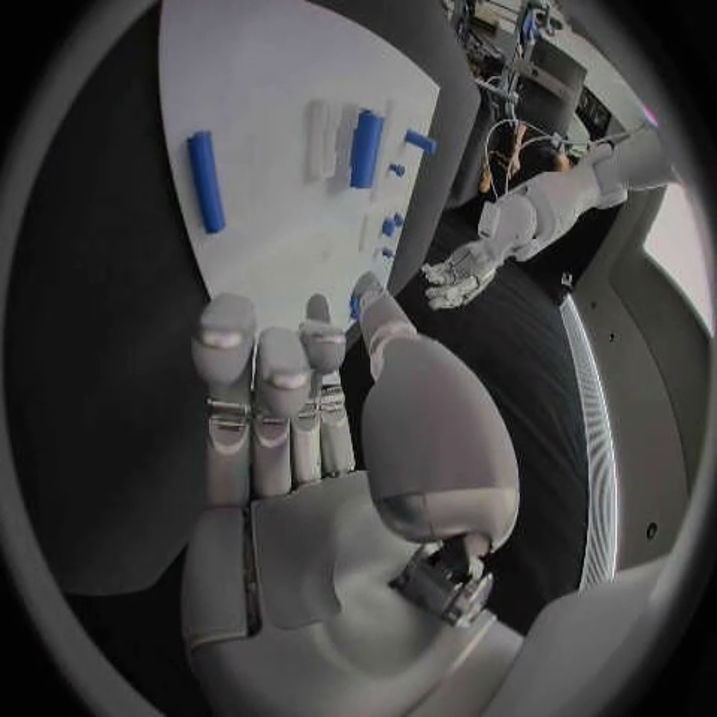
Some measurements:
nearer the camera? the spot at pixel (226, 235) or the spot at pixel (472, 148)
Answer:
spot at pixel (226, 235)
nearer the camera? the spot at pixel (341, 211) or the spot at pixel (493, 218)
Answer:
spot at pixel (341, 211)
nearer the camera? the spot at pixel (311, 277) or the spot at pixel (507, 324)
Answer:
spot at pixel (311, 277)
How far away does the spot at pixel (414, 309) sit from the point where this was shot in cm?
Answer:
114.1
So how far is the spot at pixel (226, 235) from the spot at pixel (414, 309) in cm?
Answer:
112.1
